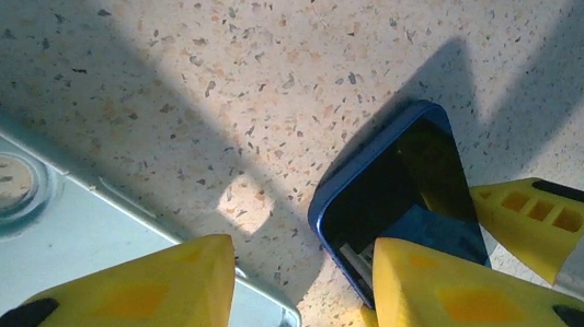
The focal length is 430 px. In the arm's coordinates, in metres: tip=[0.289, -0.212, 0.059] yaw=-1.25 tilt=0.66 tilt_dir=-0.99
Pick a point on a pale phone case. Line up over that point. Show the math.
Pale phone case: at (56, 224)
Spot straight below the gripper: (208, 175)
Gap right in the picture ≈ -0.042 m
Gap up in the picture ≈ -0.001 m
Picture right, in the arm's axes = (cos(yaw), sin(yaw)) = (cos(-1.25), sin(-1.25)) = (0.315, -0.949)
Picture up, in the arm's axes = (-sin(yaw), cos(yaw)) = (0.949, 0.315)
Move = gap right × picture right + gap up × picture up = -0.042 × (0.315, -0.949) + (-0.001) × (0.949, 0.315) = (-0.014, 0.040) m
Target = tip + move = (0.289, -0.212) + (-0.014, 0.040) = (0.275, -0.172) m
Length of the move = √((-0.014)² + 0.040²) = 0.042 m
Lined up before moving (within 0.02 m)? 0.042 ≥ 0.02, so no
